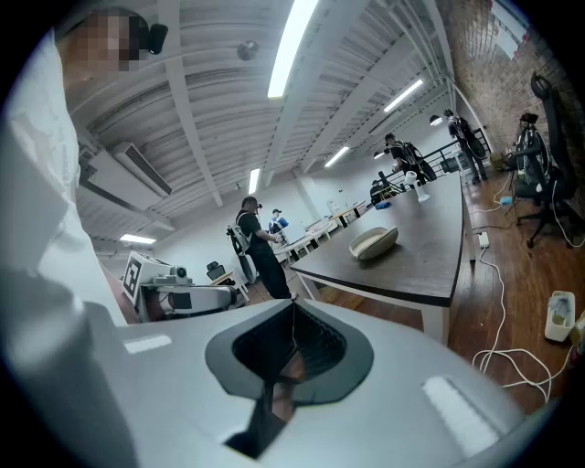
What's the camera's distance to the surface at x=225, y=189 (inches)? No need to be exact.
Approximately 160 inches

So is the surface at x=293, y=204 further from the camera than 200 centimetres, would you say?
Yes

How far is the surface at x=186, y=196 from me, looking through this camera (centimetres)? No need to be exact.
Approximately 320 centimetres

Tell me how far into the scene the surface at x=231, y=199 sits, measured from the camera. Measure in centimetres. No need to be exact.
Approximately 435 centimetres

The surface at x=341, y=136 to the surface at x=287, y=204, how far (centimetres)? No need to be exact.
Approximately 313 centimetres

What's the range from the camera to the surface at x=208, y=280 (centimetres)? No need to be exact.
Approximately 373 centimetres

